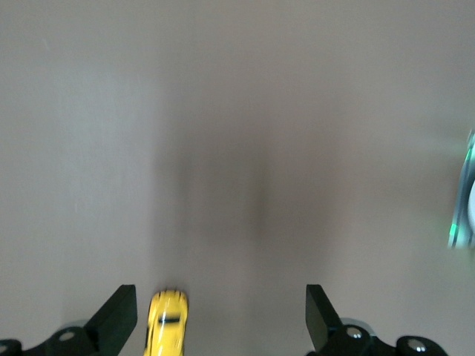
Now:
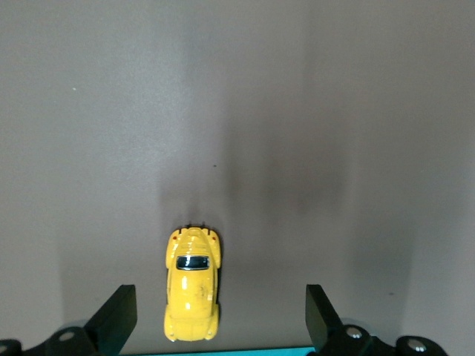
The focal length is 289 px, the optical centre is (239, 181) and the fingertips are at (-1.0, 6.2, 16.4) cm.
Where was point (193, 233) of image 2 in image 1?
[169, 295]
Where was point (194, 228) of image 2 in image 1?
[169, 290]
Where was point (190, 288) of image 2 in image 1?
[165, 337]
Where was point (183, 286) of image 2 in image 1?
[160, 337]
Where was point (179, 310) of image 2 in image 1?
[154, 354]
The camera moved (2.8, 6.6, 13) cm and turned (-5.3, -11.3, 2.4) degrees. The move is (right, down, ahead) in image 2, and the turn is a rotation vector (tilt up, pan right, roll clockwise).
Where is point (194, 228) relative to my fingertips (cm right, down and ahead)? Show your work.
Same point in image 1: (169, 290)
Lens distortion: small
Without the rotation = (169, 290) rotated by (5.3, 11.3, -2.4) degrees = (232, 260)
Parallax in x = 232 - 194 = 38 px
Pixels from centre = 232 - 239 = -7 px
Depth = (focal length · move right - pixels from centre · move ahead) / parallax = (289 · 2.8 - (-7) · 13) / 38 = (809.2 - (-91)) / 38 = 900.2 / 38 = 23.7 cm
Right of the camera = (x - centre x) · depth / focal length = (194 - 239) · 23.7 / 289 = -3.7 cm
Down from the camera = (y - centre y) · depth / focal length = (228 - 181) · 23.7 / 289 = 3.9 cm
From the fingertips = (right, down, depth) - fingertips = (-3.7, 3.9, 23.7) - (-1.0, 6.2, 16.4) = (-2.7, -2.3, 7.3) cm
Between the fingers? no
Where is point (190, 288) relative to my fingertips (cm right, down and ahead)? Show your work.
Same point in image 1: (165, 337)
Lens distortion: small
Without the rotation = (165, 337) rotated by (5.3, 11.3, -2.4) degrees = (231, 302)
Parallax in x = 231 - 190 = 41 px
Pixels from centre = 231 - 239 = -8 px
Depth = (focal length · move right - pixels from centre · move ahead) / parallax = (289 · 2.8 - (-8) · 13) / 41 = (809.2 - (-104)) / 41 = 913.2 / 41 = 22.3 cm
Right of the camera = (x - centre x) · depth / focal length = (190 - 239) · 22.3 / 289 = -3.8 cm
Down from the camera = (y - centre y) · depth / focal length = (288 - 181) · 22.3 / 289 = 8.3 cm
From the fingertips = (right, down, depth) - fingertips = (-3.8, 8.3, 22.3) - (-1.0, 6.2, 16.4) = (-2.8, 2.1, 5.9) cm
Between the fingers? no
